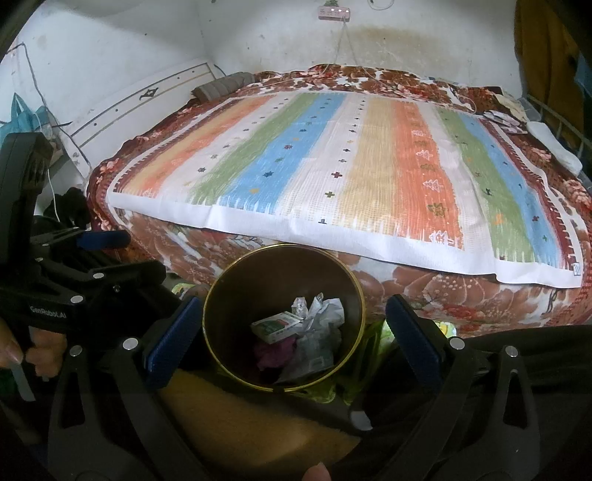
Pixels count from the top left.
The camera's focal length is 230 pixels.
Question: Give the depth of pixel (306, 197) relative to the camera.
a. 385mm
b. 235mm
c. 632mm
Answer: a

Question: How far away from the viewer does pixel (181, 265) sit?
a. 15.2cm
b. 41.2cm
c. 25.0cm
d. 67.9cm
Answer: d

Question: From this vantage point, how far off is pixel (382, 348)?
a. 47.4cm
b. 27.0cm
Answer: a

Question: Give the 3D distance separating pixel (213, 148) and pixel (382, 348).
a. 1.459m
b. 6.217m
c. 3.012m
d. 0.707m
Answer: d

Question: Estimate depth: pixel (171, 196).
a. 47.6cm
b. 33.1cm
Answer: a

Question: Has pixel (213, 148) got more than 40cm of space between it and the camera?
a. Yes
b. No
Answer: a

